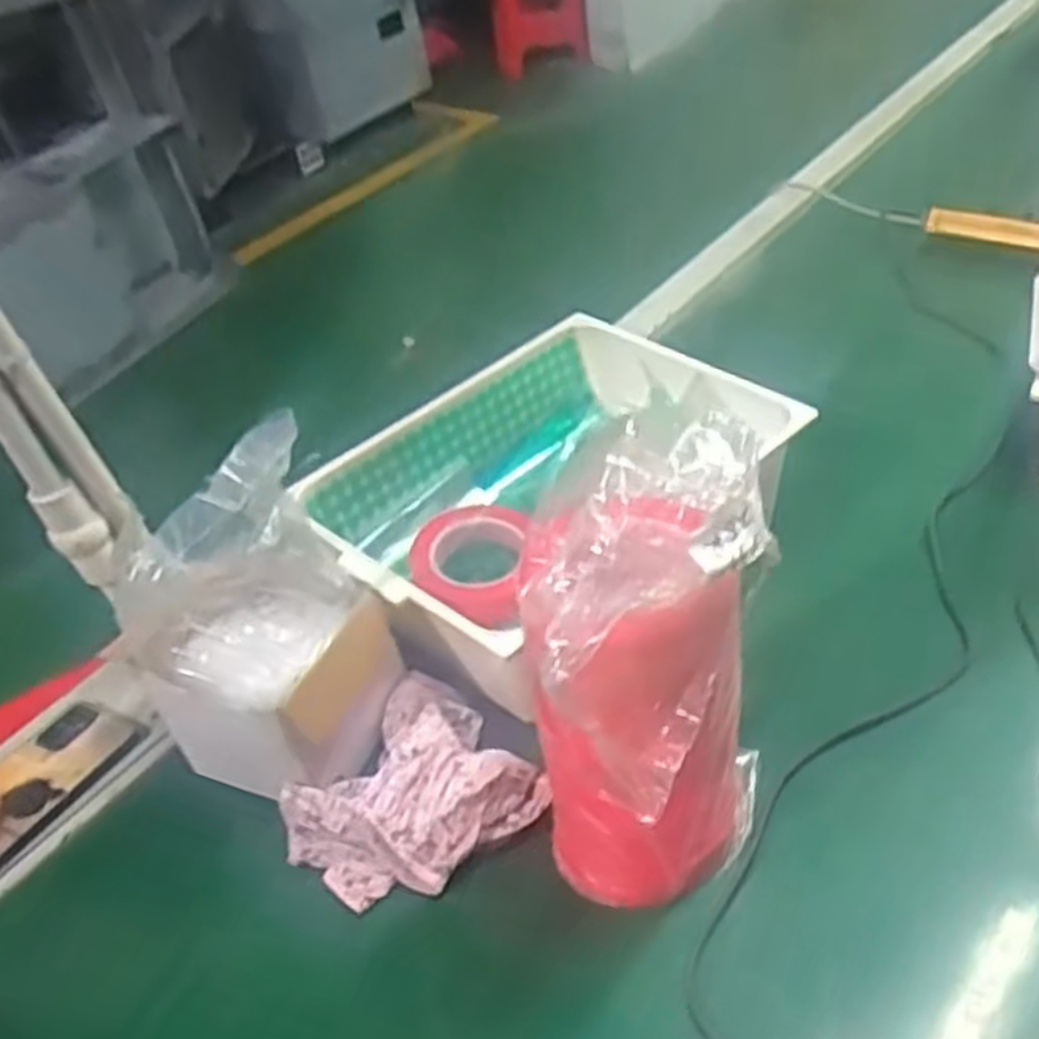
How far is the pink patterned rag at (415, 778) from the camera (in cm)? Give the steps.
Edge pixels: (290, 864), (464, 701)
True span ~ 16.9 cm
Span in pixels = sqrt((464 - 290)**2 + (864 - 701)**2) = 238 px
Focal length ~ 1020 px
Depth = focal length * true span / span in pixels = 1020 * 16.9 / 238 = 72.4 cm
